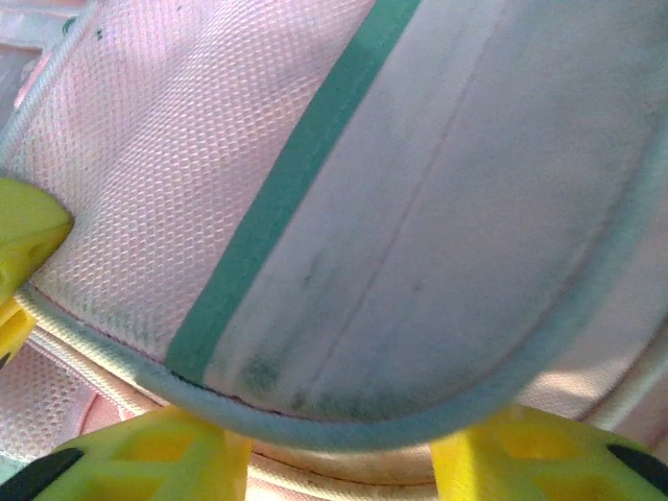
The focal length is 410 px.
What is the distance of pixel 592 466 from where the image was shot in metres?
0.058

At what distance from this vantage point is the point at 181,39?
0.111 metres

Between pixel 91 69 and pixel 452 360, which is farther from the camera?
pixel 91 69

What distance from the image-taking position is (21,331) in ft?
0.348

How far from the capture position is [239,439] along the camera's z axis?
0.257ft

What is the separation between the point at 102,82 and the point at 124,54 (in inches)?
0.40

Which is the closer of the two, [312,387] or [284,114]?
[312,387]

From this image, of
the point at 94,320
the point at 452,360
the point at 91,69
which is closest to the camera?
the point at 452,360

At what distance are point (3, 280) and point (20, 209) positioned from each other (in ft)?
0.056

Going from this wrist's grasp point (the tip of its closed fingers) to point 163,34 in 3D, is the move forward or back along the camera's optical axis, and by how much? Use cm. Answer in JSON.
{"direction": "forward", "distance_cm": 2.1}

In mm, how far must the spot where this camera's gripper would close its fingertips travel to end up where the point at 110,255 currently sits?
64

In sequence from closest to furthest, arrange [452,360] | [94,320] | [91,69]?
[452,360]
[94,320]
[91,69]

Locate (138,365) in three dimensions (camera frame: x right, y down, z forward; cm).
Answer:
(-4.1, 2.3, 8.5)

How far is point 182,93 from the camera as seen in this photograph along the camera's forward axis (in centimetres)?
10.4

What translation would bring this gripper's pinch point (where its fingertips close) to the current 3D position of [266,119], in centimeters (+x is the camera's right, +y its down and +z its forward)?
(-1.8, -6.7, 0.4)

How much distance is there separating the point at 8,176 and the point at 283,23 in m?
0.086

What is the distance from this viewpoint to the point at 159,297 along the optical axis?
9.0 centimetres

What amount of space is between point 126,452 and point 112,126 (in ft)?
0.276

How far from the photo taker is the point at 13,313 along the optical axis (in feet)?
0.335

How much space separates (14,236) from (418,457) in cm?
9.9

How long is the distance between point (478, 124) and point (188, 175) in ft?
0.217

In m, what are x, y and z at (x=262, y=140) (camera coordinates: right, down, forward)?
(-0.017, -0.027, 0.096)

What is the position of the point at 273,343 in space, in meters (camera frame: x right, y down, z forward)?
(-0.012, 0.017, 0.078)

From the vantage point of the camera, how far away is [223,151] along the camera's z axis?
9.6 centimetres

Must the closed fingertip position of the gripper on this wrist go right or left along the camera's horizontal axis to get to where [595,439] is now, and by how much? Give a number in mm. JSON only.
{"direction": "right", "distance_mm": 40}

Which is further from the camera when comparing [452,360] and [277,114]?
[277,114]

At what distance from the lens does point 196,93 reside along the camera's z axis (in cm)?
10.3
